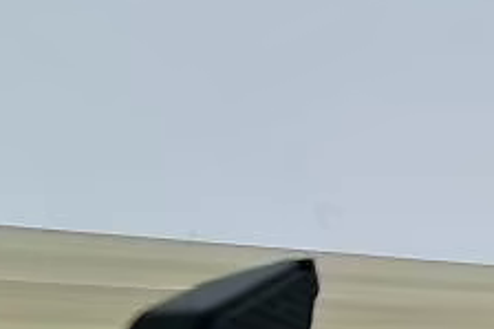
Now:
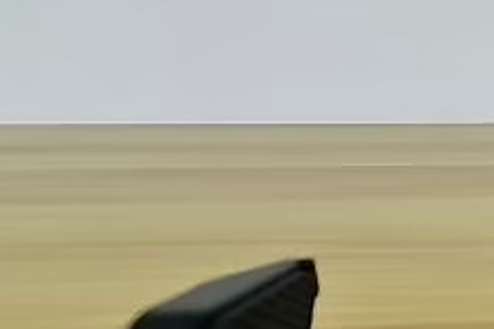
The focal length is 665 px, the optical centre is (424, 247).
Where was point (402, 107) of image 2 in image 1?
[164, 233]
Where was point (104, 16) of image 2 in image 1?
out of view
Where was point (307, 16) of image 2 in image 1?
[72, 133]
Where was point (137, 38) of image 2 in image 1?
out of view
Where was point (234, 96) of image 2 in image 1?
out of view
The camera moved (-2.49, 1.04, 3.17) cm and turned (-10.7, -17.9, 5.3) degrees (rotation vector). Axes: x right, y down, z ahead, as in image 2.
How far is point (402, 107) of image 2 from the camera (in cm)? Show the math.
In image 1: (164, 233)
Lens distortion: small
With the camera's turn undone = (164, 233) rotated by (10.7, 17.9, -5.3) degrees = (376, 125)
Parallax in x = 376 - 402 = -26 px
Pixels from centre = 376 - 424 = -48 px
Depth = (focal length * move right - pixels from centre * move ahead) / parallax = (665 * (-2.49) - (-48) * 3.17) / (-26) = (-1655.85 - (-152.16)) / (-26) = -1503.69 / (-26) = 57.8 cm
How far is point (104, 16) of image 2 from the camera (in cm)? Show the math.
In image 1: out of view, so can't triangulate
Depth: about 53.4 cm
